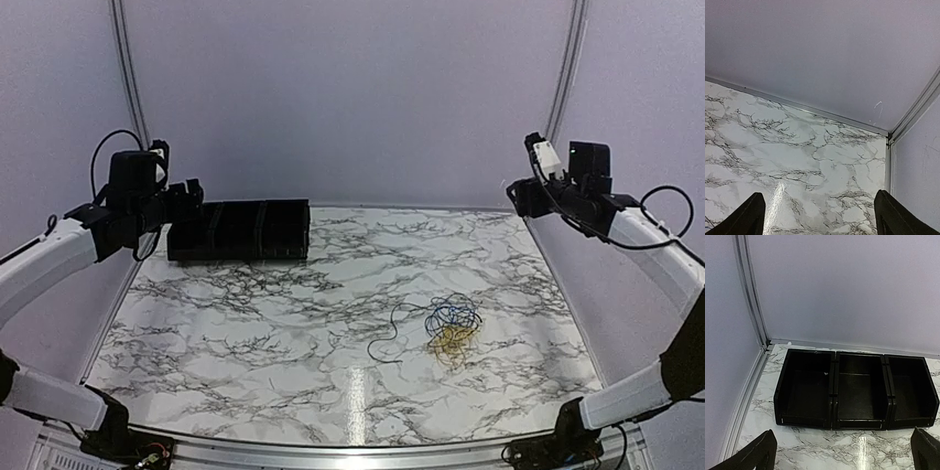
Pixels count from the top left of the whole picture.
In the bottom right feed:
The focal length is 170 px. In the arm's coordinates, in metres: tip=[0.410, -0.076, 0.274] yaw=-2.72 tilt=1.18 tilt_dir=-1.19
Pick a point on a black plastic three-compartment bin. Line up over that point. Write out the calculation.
Black plastic three-compartment bin: pixel (856, 389)
Going straight down, the gripper lands at: (833, 468)
Gap right in the image ~ 0.059 m
Gap up in the image ~ 0.200 m
Image right, in the arm's axes = (cos(yaw), sin(yaw)) = (cos(-2.72), sin(-2.72)) = (-0.912, -0.409)
Image up, in the arm's axes = (-sin(yaw), cos(yaw)) = (0.409, -0.912)
Move = gap right * image right + gap up * image up = 0.059 * (-0.912, -0.409) + 0.200 * (0.409, -0.912) = (0.028, -0.207) m
Target = tip + move = (0.410, -0.076) + (0.028, -0.207) = (0.438, -0.283) m
Distance to move = sqrt(0.028**2 + (-0.207)**2) = 0.209 m
Lined up before the move (within 0.02 m)? 0.209 >= 0.02, so no
